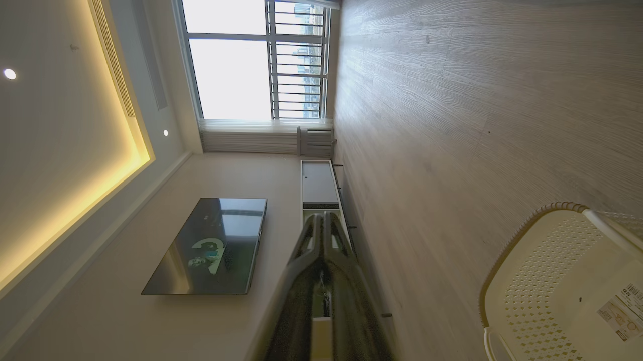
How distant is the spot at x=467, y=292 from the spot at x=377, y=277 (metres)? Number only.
1.040
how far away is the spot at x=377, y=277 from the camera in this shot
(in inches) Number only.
68.7
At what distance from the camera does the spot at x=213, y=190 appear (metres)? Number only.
3.071
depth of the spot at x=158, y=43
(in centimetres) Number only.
330.0
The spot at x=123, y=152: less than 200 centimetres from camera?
No.
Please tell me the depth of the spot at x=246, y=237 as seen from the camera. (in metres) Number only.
2.233
